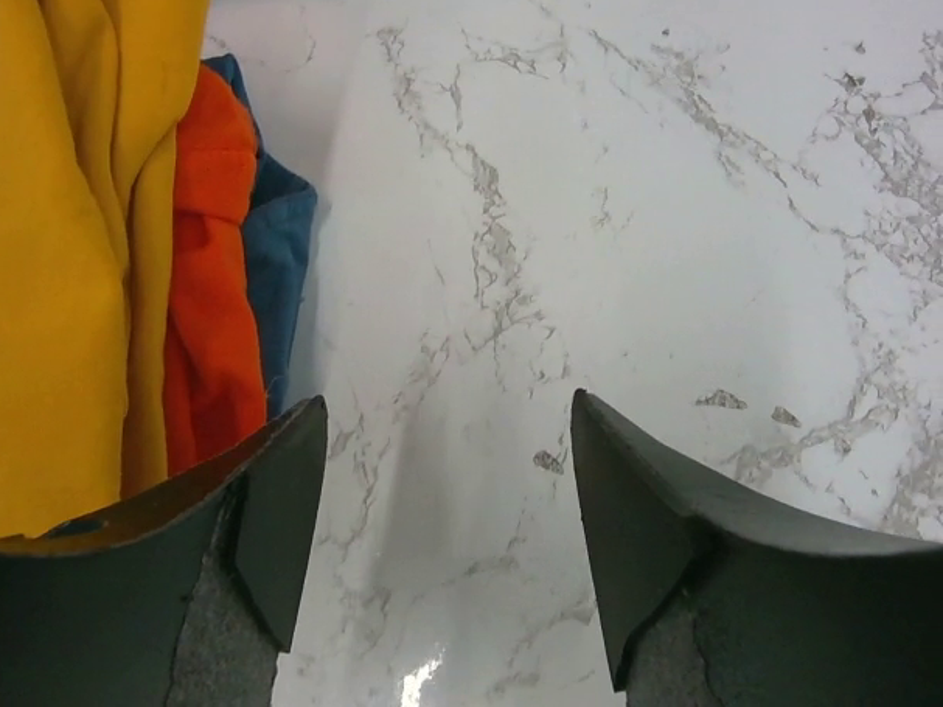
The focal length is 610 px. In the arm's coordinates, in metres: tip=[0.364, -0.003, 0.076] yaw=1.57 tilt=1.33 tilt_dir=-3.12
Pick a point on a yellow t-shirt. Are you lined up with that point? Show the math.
Yellow t-shirt: pixel (41, 272)
Where the gripper would land if lowered straight down: (471, 471)
Error right in the image ≈ -0.099 m
Error up in the image ≈ 0.033 m
Image right, in the arm's axes = (cos(yaw), sin(yaw)) = (cos(1.57), sin(1.57)) = (0.001, 1.000)
Image up, in the arm's axes = (-sin(yaw), cos(yaw)) = (-1.000, 0.001)
Move = error right × image right + error up × image up = -0.099 × (0.001, 1.000) + 0.033 × (-1.000, 0.001) = (-0.033, -0.099) m
New position = tip + move = (0.364, -0.003) + (-0.033, -0.099) = (0.331, -0.102) m
Length of the move = √((-0.033)² + (-0.099)²) = 0.104 m
Lined up (within 0.02 m)? 0.104 ≥ 0.02, so no
